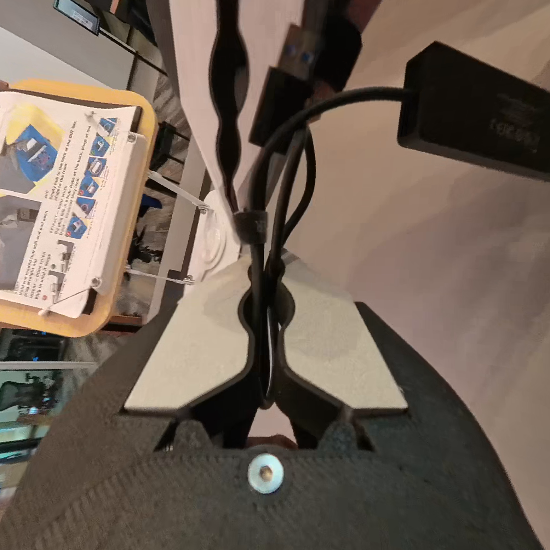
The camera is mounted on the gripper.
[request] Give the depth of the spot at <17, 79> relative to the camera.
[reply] 341.4 cm
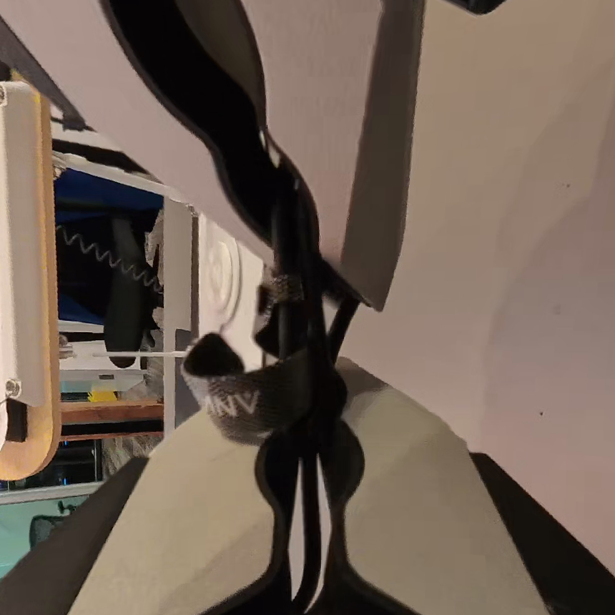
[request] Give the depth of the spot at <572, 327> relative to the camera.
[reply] 17.8 cm
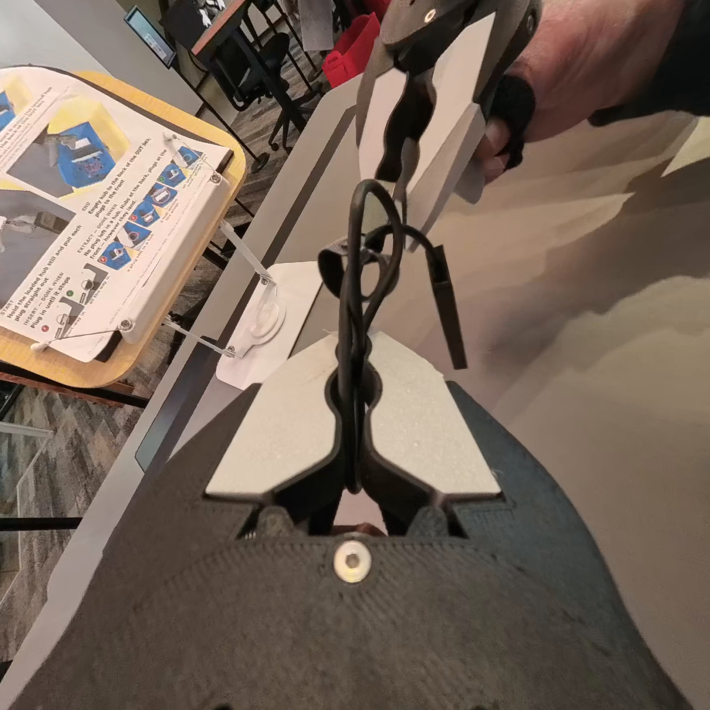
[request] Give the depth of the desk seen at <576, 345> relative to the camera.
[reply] 23.3 cm
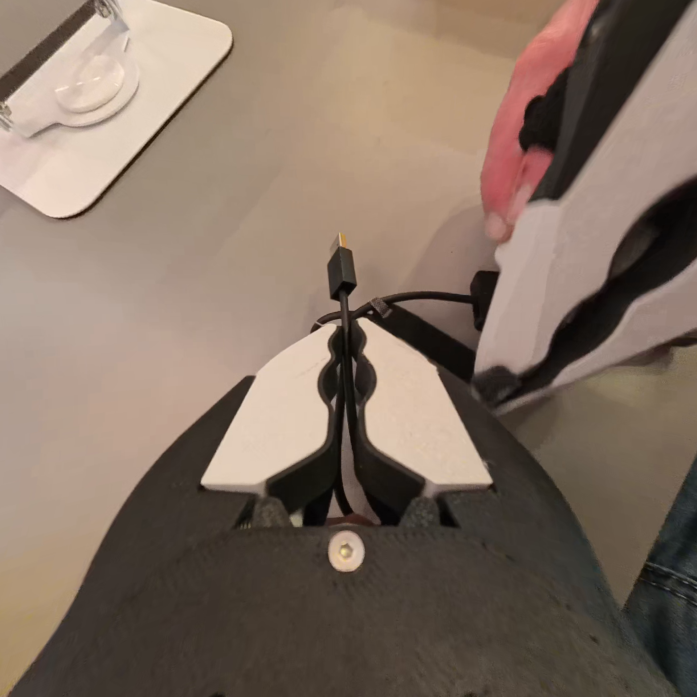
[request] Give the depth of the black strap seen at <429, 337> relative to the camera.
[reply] 17.0 cm
